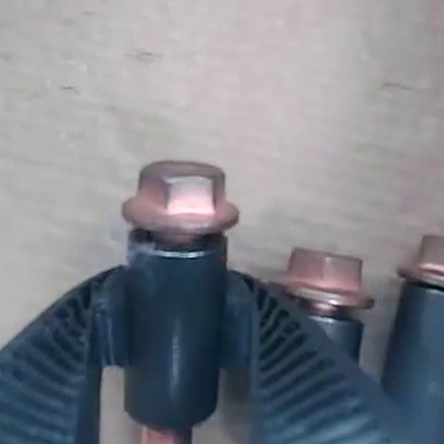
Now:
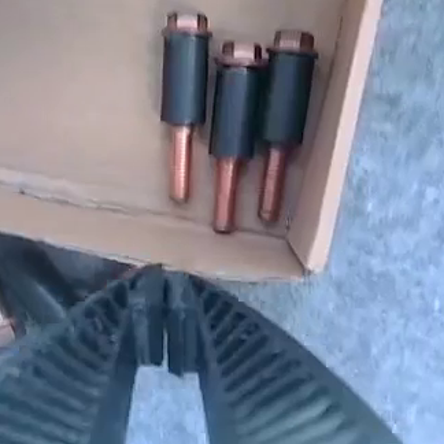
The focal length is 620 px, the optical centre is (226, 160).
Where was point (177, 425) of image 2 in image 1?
out of view
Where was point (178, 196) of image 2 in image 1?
out of view
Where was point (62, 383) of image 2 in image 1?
on the gripper
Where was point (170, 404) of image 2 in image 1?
out of view
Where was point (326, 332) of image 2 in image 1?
out of view
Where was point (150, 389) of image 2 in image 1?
out of view
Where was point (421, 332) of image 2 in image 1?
out of view
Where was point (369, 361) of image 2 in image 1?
out of view
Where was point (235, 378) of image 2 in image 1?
on the gripper
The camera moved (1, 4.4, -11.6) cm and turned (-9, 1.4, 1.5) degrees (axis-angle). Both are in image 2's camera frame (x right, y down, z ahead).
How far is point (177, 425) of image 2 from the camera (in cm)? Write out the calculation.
Match in image 1: out of view, so can't triangulate
Estimated depth ≈ 25.8 cm
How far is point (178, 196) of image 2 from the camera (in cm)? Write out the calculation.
Match in image 1: out of view, so can't triangulate
Estimated depth ≈ 24.5 cm
